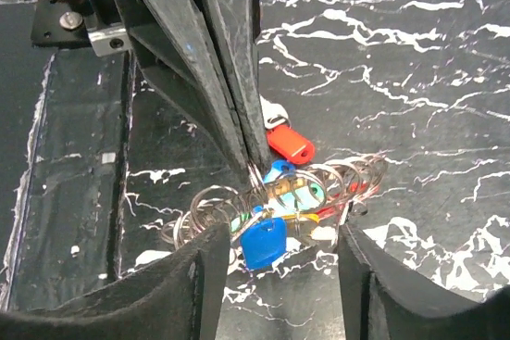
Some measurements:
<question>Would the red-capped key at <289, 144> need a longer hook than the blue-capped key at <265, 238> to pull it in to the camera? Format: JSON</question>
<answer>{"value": "yes"}</answer>
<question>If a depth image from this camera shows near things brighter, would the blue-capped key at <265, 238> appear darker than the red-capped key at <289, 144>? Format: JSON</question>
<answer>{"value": "no"}</answer>
